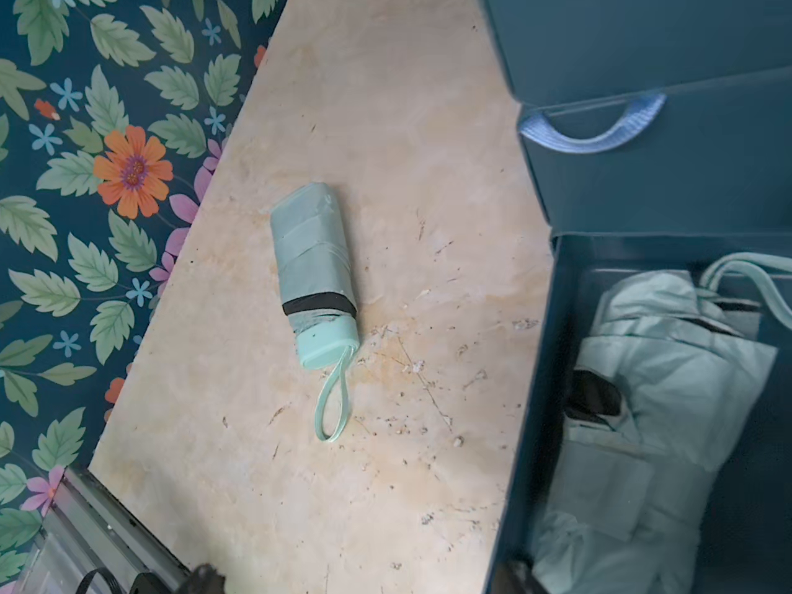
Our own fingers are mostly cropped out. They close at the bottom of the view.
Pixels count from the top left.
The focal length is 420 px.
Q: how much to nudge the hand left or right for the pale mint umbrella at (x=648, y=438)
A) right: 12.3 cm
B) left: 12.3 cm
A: A) right: 12.3 cm
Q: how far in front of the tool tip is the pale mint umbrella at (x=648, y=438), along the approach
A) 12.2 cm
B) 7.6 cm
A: B) 7.6 cm
